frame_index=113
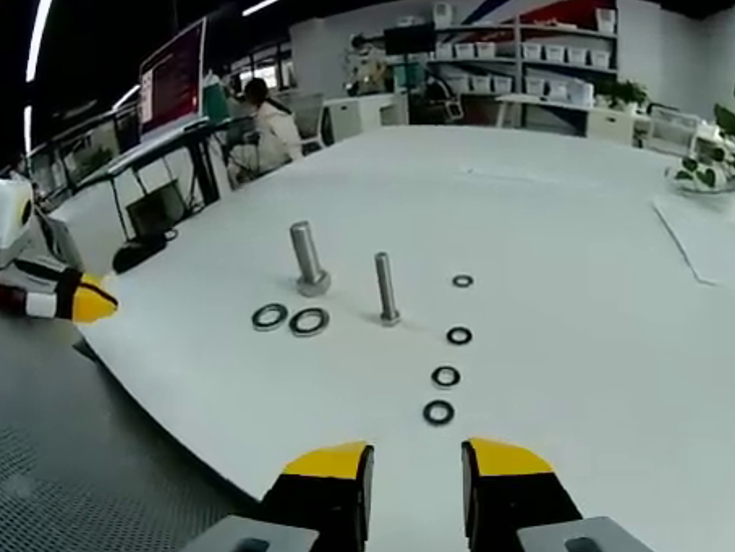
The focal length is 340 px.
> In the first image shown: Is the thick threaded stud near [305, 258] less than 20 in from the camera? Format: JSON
{"answer": true}
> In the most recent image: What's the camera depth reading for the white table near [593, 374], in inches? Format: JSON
{"answer_in": 7.6}
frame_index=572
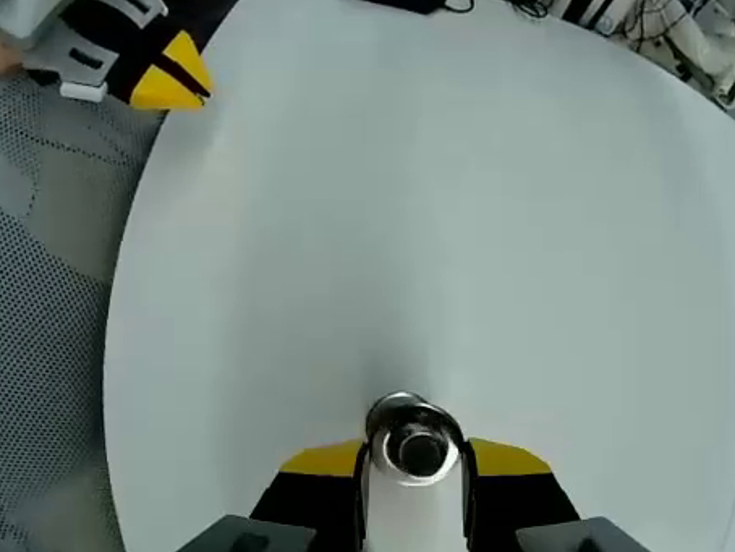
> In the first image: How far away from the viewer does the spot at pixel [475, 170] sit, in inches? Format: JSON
{"answer_in": 23.6}
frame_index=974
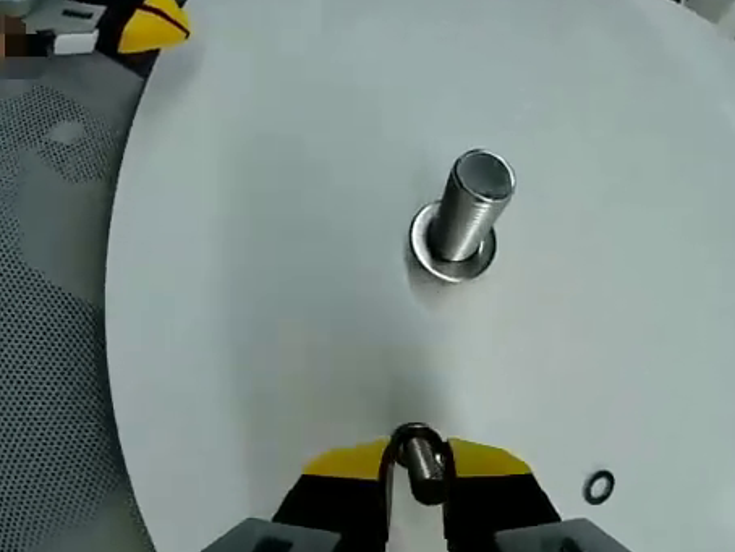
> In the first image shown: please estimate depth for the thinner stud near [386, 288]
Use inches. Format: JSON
{"answer_in": 10.2}
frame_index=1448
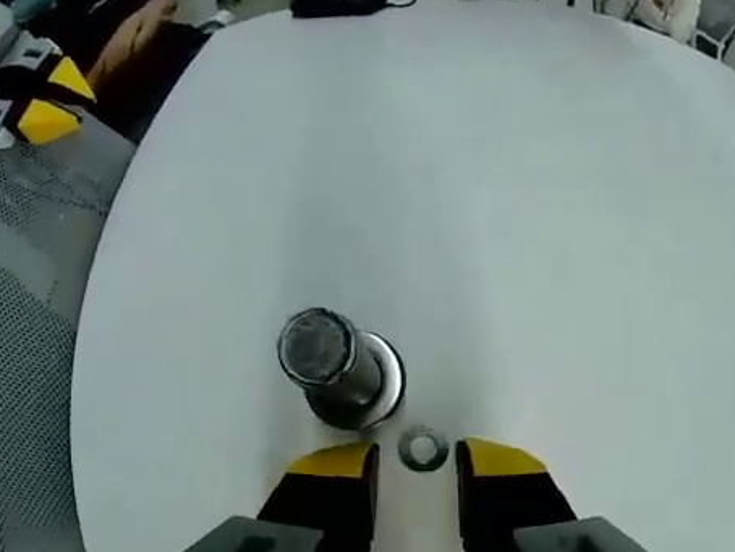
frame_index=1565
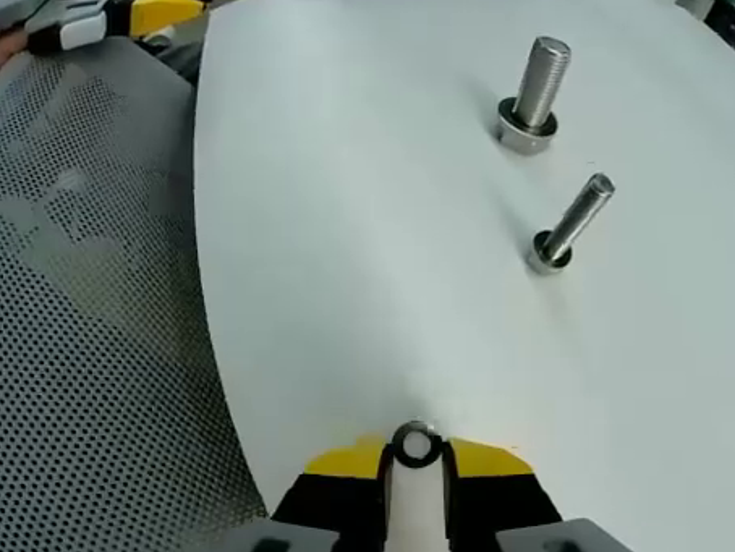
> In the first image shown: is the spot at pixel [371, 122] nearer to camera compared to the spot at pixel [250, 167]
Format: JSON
{"answer": false}
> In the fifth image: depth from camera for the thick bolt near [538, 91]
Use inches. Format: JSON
{"answer_in": 5.4}
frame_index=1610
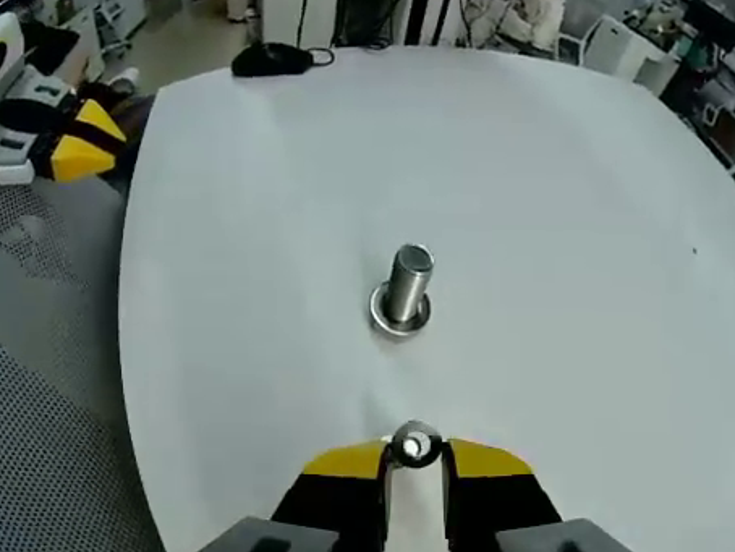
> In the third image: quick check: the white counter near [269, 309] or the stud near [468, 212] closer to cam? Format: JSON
{"answer": "stud"}
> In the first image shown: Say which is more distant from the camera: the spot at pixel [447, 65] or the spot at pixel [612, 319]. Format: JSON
{"answer": "spot at pixel [447, 65]"}
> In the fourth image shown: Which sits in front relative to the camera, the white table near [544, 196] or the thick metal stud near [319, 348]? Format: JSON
{"answer": "thick metal stud"}
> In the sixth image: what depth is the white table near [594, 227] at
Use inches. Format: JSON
{"answer_in": 10.9}
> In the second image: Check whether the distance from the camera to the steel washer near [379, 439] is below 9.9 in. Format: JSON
{"answer": true}
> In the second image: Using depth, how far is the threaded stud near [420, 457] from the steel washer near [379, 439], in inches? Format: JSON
{"answer_in": 0.7}
